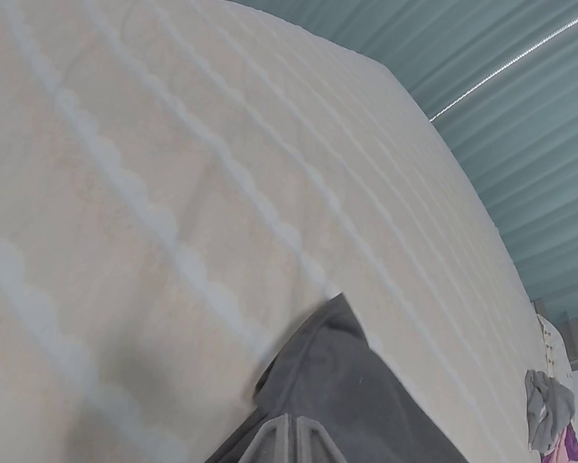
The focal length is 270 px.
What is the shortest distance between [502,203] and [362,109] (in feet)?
4.517

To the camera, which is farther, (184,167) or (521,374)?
(521,374)

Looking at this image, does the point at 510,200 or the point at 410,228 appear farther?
the point at 510,200

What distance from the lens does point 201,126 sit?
0.677 ft

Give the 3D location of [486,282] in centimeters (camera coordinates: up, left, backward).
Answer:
(-10.0, -45.5, -52.2)

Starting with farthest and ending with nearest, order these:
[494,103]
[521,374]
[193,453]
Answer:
[494,103], [521,374], [193,453]

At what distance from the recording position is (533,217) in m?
1.233

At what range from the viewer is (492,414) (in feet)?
0.946

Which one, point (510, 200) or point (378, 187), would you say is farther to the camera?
point (510, 200)

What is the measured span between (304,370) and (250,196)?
0.126 metres

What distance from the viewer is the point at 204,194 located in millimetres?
175

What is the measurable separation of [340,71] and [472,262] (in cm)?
49.7

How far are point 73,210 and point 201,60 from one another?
22.3 centimetres

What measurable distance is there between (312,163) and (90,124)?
0.195m

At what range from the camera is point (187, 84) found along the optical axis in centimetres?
22.7

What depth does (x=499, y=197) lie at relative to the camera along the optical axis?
1319mm

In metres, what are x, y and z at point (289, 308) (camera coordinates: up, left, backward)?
(-0.051, 0.000, -0.172)

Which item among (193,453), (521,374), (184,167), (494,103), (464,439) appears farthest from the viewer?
(494,103)

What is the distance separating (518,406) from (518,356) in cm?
16.4

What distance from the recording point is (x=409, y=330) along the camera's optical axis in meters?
0.245

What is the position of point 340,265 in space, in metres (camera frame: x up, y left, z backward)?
(-0.028, -0.044, -0.225)

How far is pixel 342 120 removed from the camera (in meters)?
0.387

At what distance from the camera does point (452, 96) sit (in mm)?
1284
